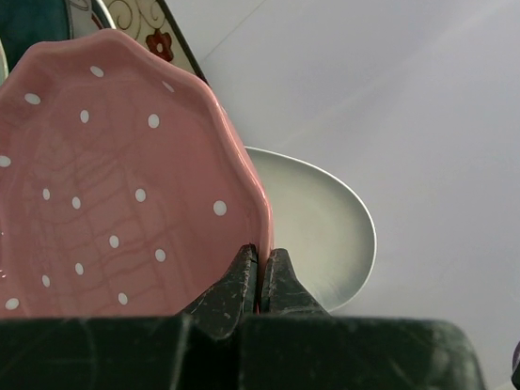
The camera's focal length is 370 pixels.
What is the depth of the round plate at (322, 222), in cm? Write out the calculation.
True size ≈ 18.0 cm
Edge pixels: (268, 152), (362, 286)
Size in the image = √((362 - 268)² + (286 - 152)²) = 164 px
Depth = focal length × true size / size in the image = 370 × 18.0 / 164 = 40.6 cm
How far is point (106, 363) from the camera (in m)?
0.032
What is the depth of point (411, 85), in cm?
63.6
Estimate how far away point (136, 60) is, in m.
0.164
